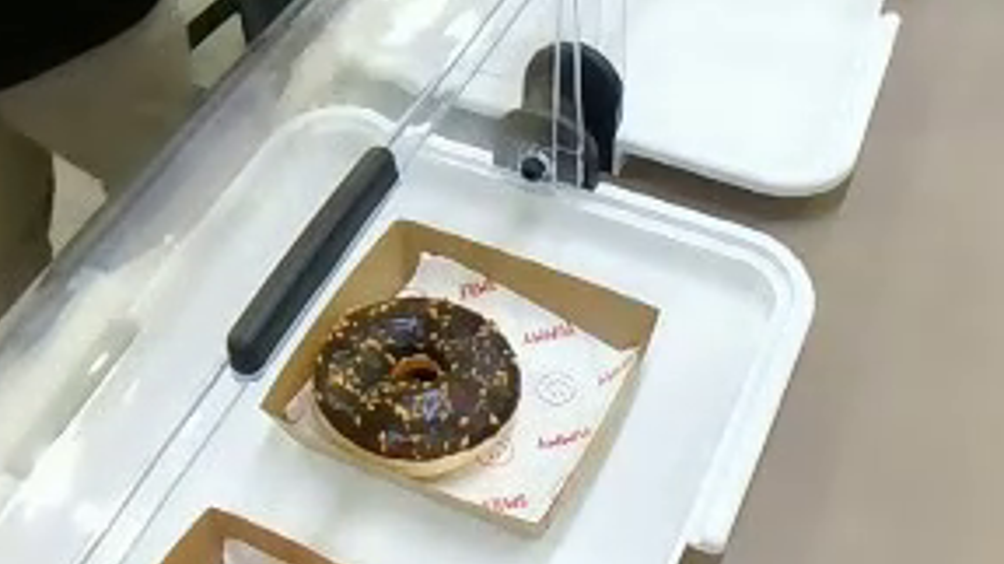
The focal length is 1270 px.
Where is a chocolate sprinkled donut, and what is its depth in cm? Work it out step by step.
Pixel: (421, 387)
Edge pixels: (316, 387), (519, 387)
Apparent size = 519 − 316 = 203 px
Real size ≈ 9.1 cm
Distance = focal length × real size / apparent size = 1270 × 9.1 / 203 = 56.9 cm
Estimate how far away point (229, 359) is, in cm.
36.2
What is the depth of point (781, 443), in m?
0.582
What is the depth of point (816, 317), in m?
0.634
